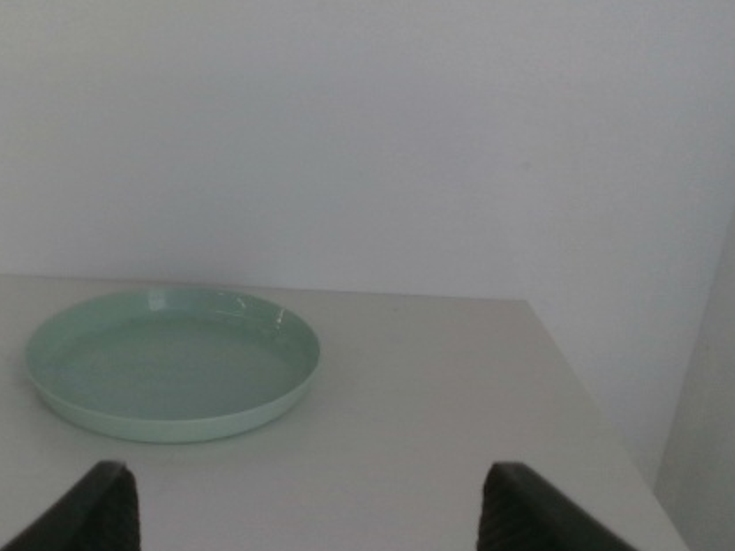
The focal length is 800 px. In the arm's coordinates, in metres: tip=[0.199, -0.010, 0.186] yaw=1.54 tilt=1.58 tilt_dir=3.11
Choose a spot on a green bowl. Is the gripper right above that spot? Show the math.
Green bowl: pixel (175, 362)
Going straight down, the gripper lands: below the picture
Error right in the picture ≈ -0.069 m
Error up in the picture ≈ 0.386 m
Picture right, in the arm's axes = (cos(yaw), sin(yaw)) = (cos(1.54), sin(1.54)) = (0.031, 1.000)
Picture up, in the arm's axes = (-sin(yaw), cos(yaw)) = (-1.000, 0.031)
Move = error right × picture right + error up × picture up = -0.069 × (0.031, 1.000) + 0.386 × (-1.000, 0.031) = (-0.388, -0.057) m
Goal = tip + move = (0.199, -0.010) + (-0.388, -0.057) = (-0.189, -0.067) m
Distance to move = √((-0.388)² + (-0.057)²) = 0.392 m
Lined up (within 0.02 m)? 0.392 ≥ 0.02, so no
